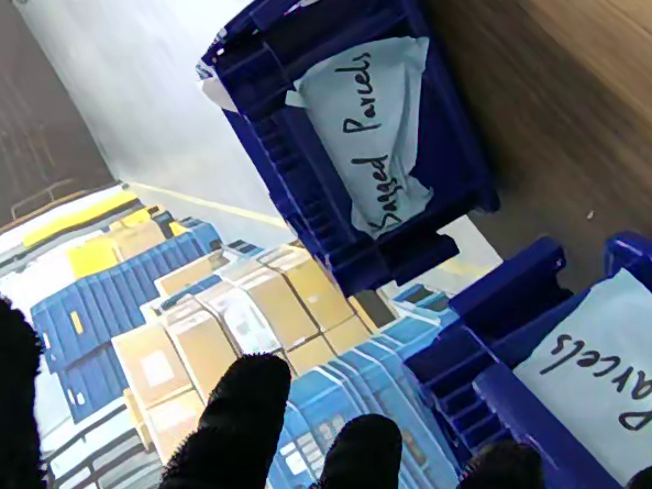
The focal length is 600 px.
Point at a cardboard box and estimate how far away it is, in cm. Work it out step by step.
Location: (148, 358)
Opposite edges: (129, 381), (178, 356)
Size in pixels = √((178 − 129)² + (381 − 356)²) = 55 px
Real size ≈ 5.4 cm
Distance = focal length × real size / size in pixels = 600 × 5.4 / 55 = 58.9 cm
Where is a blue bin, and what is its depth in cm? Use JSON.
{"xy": [280, 34], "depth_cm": 39.7}
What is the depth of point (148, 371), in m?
0.607
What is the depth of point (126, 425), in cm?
58.3
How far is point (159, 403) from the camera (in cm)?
58.6
